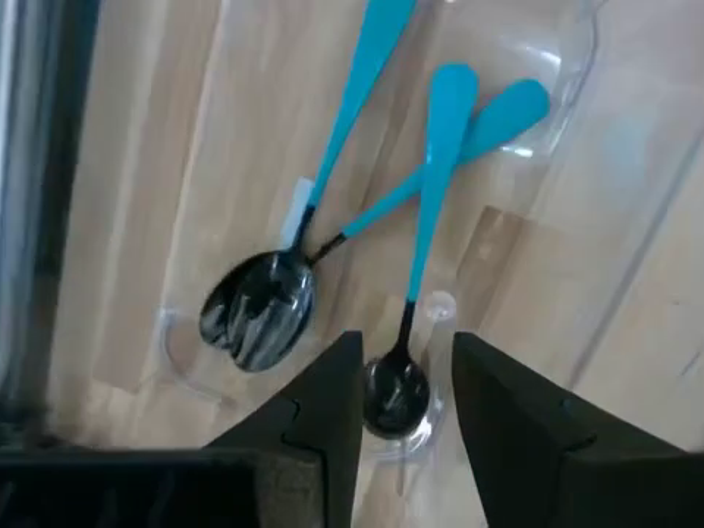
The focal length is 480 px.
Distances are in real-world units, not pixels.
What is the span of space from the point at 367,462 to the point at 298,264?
110mm

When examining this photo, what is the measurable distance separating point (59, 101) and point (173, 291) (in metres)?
0.096

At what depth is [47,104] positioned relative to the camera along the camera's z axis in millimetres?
208

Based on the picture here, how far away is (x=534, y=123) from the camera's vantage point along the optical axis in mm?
184

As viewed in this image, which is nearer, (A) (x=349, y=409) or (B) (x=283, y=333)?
(A) (x=349, y=409)

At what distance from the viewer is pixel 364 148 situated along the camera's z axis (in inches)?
7.92

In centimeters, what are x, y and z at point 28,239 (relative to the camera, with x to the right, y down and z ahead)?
(-15.2, -1.1, 22.7)

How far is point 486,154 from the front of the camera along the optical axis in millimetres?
193

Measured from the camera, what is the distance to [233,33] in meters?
0.198

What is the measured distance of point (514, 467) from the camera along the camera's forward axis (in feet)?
0.235

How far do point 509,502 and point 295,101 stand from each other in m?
0.173

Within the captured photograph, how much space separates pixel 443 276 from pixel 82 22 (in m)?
0.187

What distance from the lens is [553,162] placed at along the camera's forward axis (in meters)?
0.190

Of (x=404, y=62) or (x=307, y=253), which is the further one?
(x=307, y=253)

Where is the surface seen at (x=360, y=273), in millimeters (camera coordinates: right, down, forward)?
(4, 4, 215)

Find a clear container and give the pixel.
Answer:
[584,57]

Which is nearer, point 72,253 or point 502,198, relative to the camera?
point 502,198

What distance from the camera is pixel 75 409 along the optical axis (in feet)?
0.862
